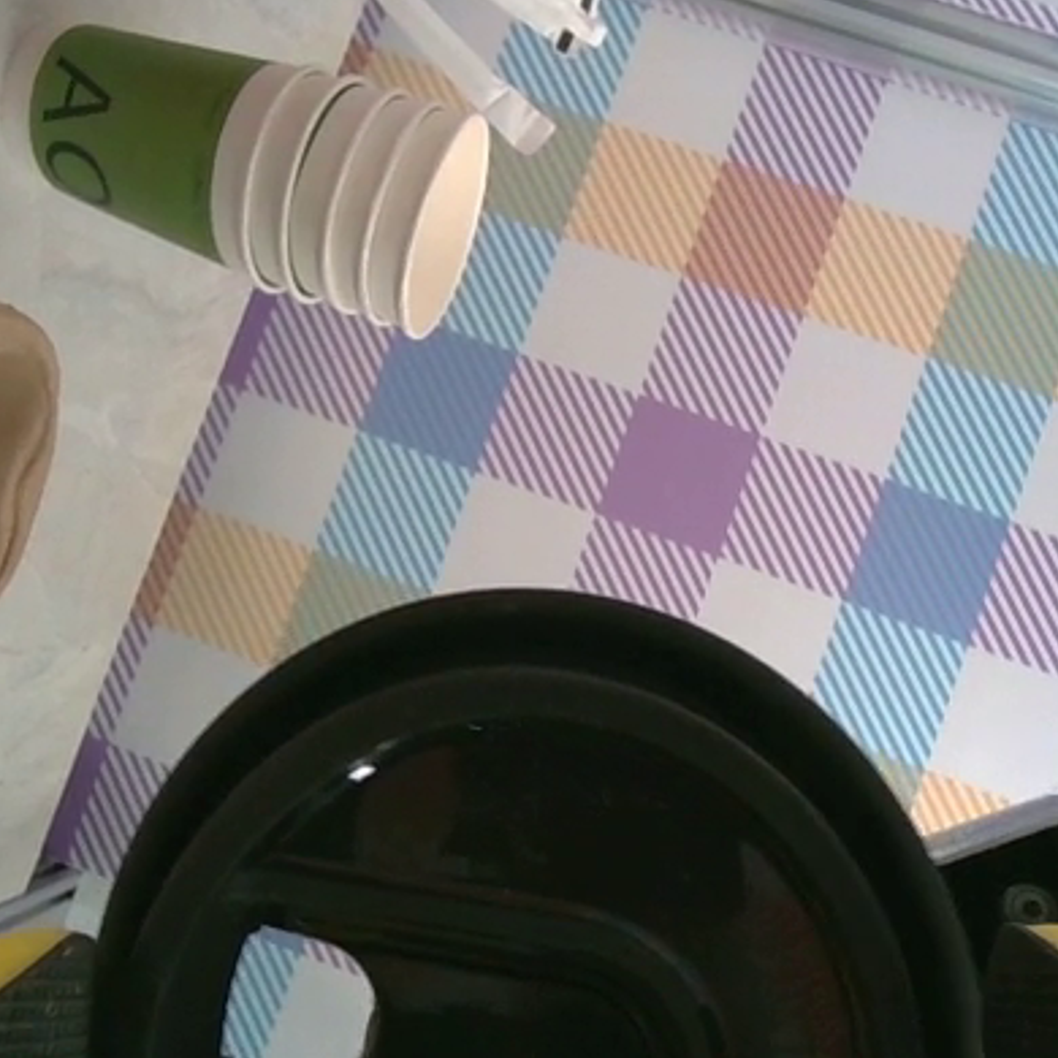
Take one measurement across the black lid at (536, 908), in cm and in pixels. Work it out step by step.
Physical size ≈ 7.7 cm
Edge pixels: (109, 908), (948, 908)
Apparent size = 948 − 109 = 839 px
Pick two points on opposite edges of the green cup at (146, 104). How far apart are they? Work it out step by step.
Physical size ≈ 6.7 cm
Edge pixels: (119, 219), (162, 42)
Apparent size = √((162 − 119)² + (219 − 42)²) = 182 px
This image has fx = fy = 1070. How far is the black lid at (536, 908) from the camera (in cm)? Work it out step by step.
Depth = focal length × physical size / apparent size = 1070 × 7.7 / 839 = 9.8 cm
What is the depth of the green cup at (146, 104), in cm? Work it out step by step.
Depth = focal length × physical size / apparent size = 1070 × 6.7 / 182 = 39.4 cm
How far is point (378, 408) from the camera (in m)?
0.745
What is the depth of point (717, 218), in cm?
74.1
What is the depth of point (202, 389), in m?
0.654
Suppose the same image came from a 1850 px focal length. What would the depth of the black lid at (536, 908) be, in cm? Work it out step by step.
Depth = focal length × physical size / apparent size = 1850 × 7.7 / 839 = 17.0 cm
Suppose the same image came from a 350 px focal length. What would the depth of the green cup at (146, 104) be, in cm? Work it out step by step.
Depth = focal length × physical size / apparent size = 350 × 6.7 / 182 = 12.9 cm
